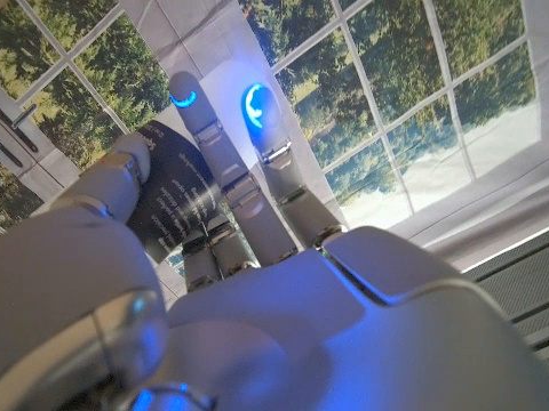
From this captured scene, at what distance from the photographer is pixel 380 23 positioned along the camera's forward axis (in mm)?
460

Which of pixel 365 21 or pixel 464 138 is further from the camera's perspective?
pixel 464 138

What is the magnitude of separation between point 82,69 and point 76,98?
46 millimetres

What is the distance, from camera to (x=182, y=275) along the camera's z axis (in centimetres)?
56.5

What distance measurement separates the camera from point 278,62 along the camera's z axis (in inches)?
17.19

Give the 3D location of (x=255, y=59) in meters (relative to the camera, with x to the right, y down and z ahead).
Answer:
(-0.034, -0.220, 0.427)

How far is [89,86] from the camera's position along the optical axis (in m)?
0.383

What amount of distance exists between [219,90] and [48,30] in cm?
26.6

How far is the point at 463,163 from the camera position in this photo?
0.593 m

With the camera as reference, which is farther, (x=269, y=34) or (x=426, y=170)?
(x=426, y=170)

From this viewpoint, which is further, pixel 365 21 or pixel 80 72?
pixel 365 21

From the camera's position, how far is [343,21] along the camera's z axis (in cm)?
44.4

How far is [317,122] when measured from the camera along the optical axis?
489mm

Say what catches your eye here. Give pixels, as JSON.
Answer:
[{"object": "cruet", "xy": [172, 188]}]

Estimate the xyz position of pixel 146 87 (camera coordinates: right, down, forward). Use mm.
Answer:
(-214, -181, 403)

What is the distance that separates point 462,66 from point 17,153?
0.803 m

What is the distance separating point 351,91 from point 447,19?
18.3cm

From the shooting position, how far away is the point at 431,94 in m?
0.522
